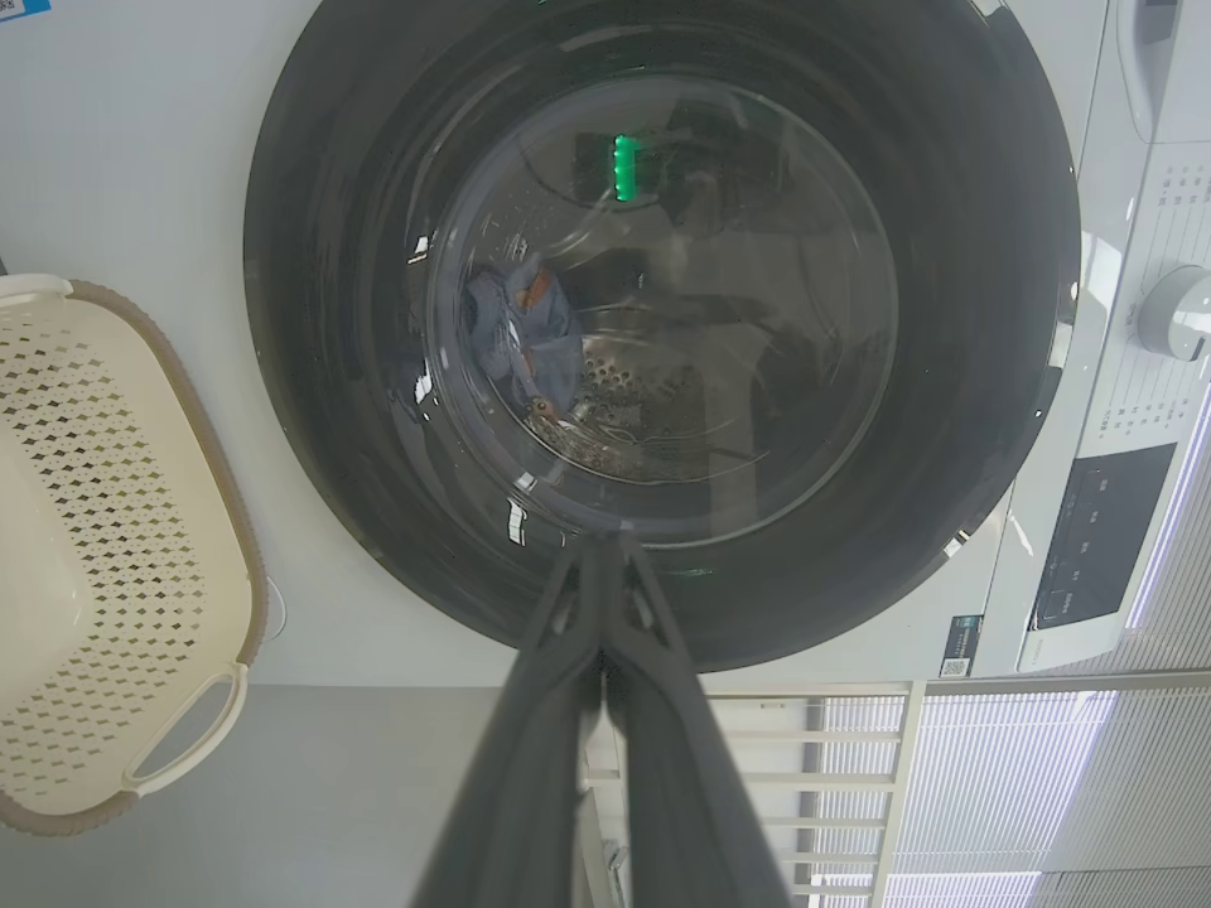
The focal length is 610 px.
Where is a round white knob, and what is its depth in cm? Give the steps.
Location: (1187, 309)
Endpoints: (1175, 357), (1202, 269)
Apparent size = √((1202 − 1175)² + (357 − 269)²) = 92 px
Real size ≈ 5.5 cm
Depth = focal length × real size ÷ apparent size = 610 × 5.5 ÷ 92 = 36.5 cm
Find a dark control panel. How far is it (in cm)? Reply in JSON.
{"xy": [1088, 536], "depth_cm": 45.7}
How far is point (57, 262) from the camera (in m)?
0.398
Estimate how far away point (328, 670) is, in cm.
55.9
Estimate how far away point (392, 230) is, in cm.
36.4
